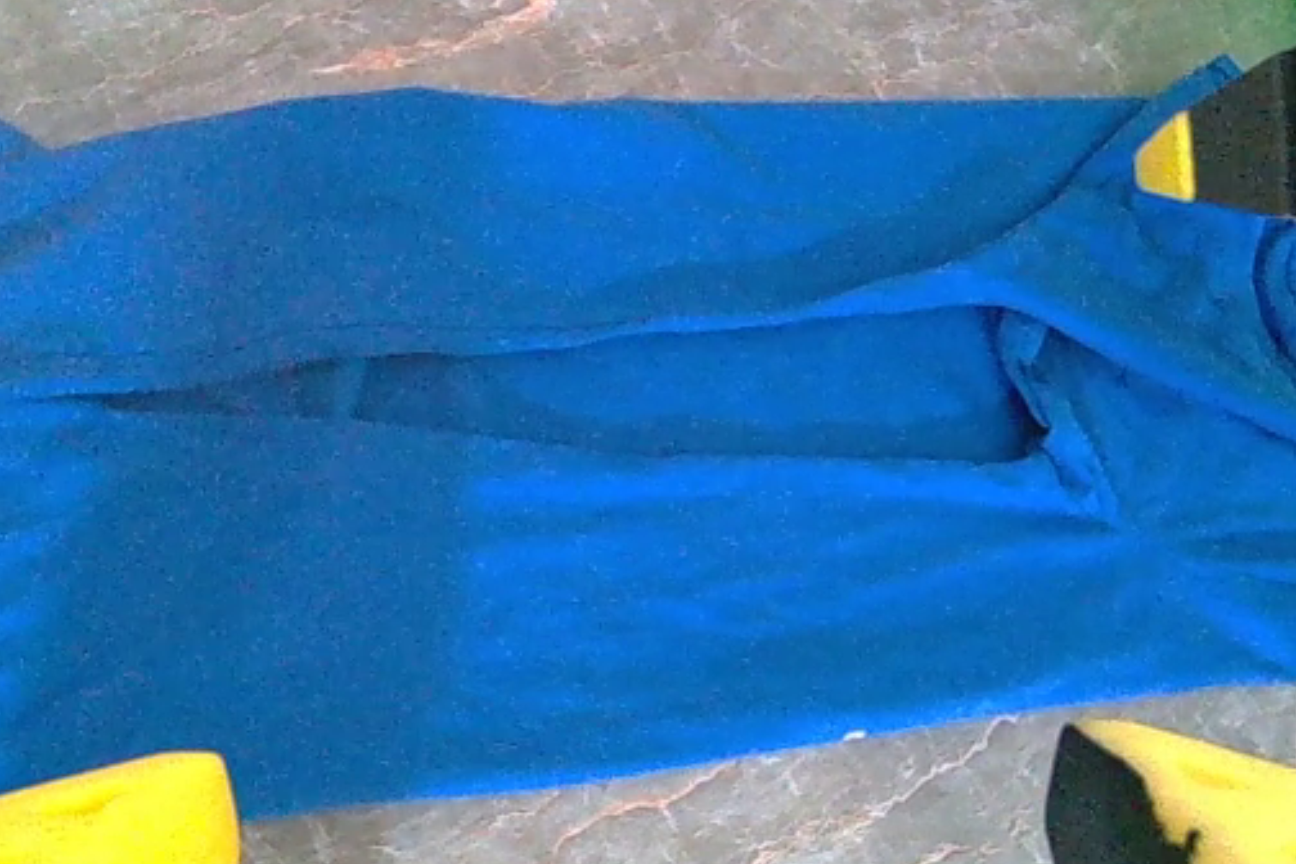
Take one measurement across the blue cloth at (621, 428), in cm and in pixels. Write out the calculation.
Actual size ≈ 24.5 cm
Edge pixels: (605, 103), (639, 769)
Size in pixels = √((639 - 605)² + (769 - 103)²) = 667 px
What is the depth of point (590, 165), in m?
0.386
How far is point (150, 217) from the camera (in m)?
0.315
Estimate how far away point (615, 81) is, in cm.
41.1
